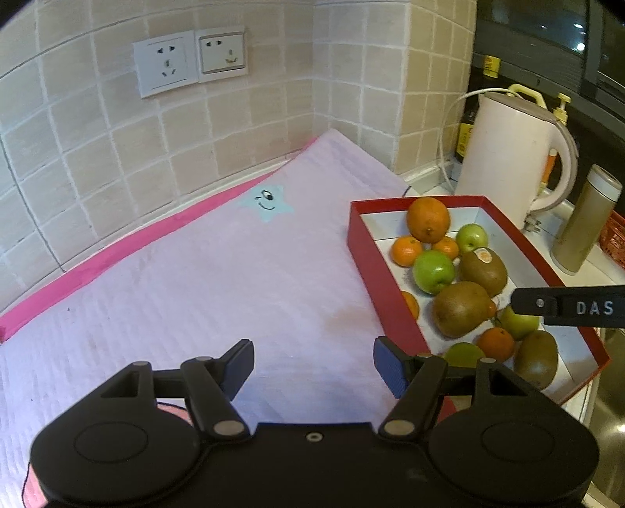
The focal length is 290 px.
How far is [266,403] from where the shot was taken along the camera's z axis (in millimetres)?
240

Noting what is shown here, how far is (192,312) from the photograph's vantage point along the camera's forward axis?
12.07 inches

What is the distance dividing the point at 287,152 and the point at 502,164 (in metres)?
0.387

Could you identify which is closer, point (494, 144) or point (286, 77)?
point (494, 144)

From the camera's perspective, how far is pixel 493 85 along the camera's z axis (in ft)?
1.408

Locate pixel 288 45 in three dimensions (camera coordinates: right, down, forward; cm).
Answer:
(-4.2, -38.3, 37.9)

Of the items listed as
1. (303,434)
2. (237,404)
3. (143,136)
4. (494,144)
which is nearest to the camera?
(303,434)

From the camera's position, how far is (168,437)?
0.050 metres

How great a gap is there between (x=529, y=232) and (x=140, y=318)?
67.4cm

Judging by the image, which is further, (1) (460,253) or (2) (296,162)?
(2) (296,162)

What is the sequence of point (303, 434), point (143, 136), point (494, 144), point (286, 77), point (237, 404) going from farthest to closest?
1. point (286, 77)
2. point (494, 144)
3. point (143, 136)
4. point (237, 404)
5. point (303, 434)

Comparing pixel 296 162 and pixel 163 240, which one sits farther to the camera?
pixel 296 162

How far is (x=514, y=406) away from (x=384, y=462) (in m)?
0.039

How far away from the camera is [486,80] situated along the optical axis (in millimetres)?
430

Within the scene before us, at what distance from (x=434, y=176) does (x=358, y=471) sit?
23.58 inches

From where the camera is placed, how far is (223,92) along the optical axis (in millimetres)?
366

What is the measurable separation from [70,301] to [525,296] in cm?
49.7

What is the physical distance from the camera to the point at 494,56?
38.7 centimetres

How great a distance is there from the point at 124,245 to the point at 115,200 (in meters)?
0.068

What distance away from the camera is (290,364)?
269mm

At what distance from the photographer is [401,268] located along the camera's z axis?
0.355 metres

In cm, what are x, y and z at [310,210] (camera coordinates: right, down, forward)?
(-0.5, -9.6, 43.4)

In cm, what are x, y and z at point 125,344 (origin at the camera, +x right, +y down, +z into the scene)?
(-20.9, 7.9, 27.1)
